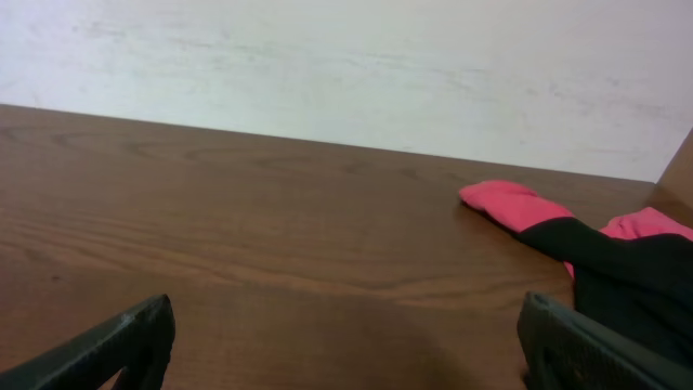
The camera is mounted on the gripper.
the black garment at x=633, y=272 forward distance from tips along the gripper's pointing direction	8.8 inches
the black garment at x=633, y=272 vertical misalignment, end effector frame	down by 6.0 inches
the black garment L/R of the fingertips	right
